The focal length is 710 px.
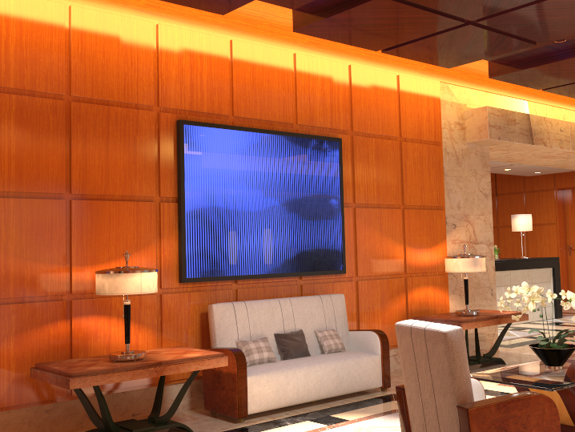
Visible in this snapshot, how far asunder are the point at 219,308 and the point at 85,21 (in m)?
2.69

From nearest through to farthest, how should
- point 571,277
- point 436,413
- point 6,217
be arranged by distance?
point 436,413 < point 6,217 < point 571,277

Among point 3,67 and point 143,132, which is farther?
point 143,132

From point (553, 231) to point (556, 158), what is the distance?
18.8ft

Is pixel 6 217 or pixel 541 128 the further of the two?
pixel 541 128

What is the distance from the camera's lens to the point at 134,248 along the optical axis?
19.9ft

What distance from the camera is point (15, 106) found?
551cm

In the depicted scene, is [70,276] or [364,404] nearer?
[70,276]

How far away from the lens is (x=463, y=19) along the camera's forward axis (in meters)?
5.98

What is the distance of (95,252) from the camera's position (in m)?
5.86

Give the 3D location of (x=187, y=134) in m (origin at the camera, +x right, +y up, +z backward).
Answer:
(-0.90, 0.74, -6.41)

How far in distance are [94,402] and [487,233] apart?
18.5 feet

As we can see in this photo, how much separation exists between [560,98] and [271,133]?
5830mm

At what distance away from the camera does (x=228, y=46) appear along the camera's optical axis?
684 cm

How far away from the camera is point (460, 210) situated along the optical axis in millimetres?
9027

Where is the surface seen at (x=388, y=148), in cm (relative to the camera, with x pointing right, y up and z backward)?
(117, 78, -817)

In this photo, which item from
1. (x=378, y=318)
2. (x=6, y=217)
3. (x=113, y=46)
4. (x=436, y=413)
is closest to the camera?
(x=436, y=413)

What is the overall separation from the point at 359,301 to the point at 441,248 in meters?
1.55

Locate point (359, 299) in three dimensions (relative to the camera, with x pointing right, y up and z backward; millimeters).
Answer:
(791, -906, -7731)

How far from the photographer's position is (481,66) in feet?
31.1

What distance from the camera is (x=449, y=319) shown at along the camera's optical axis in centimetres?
761

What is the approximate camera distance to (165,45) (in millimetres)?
6376

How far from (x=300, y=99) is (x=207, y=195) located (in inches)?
62.7
